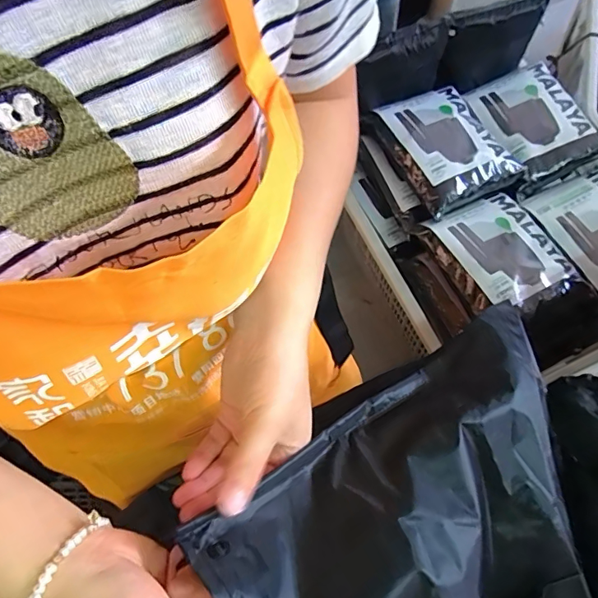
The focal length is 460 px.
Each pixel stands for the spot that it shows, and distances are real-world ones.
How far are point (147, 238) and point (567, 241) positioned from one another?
89.7cm

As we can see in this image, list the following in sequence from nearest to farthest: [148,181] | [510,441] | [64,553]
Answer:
1. [148,181]
2. [64,553]
3. [510,441]

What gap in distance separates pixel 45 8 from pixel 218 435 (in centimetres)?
25.6

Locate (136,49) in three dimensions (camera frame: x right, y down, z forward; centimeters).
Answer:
(-6.1, -9.4, 17.8)

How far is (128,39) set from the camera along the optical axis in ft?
0.576

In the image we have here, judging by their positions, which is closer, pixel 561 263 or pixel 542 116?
pixel 561 263

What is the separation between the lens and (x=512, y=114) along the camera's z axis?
101.2 cm

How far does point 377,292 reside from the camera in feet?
3.969

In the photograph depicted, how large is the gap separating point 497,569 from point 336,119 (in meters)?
0.345

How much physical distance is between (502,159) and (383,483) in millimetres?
851

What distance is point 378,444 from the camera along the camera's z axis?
0.312 meters

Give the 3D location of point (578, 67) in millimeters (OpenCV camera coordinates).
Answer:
(763, -632, 1219)

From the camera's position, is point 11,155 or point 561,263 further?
point 561,263

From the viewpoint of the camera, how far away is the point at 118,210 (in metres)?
0.217

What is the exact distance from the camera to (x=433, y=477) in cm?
28.3

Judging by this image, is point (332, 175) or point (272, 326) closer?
point (272, 326)

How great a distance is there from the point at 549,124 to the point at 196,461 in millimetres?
1044

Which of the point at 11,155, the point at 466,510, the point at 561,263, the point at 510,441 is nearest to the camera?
the point at 11,155

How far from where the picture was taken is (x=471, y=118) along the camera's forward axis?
3.238 feet

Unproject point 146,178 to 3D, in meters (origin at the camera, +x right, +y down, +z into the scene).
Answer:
(-0.067, -0.054, 0.208)

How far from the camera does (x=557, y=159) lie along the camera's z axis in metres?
0.949

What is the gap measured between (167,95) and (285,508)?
0.789ft

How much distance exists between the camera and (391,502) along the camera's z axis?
275 millimetres
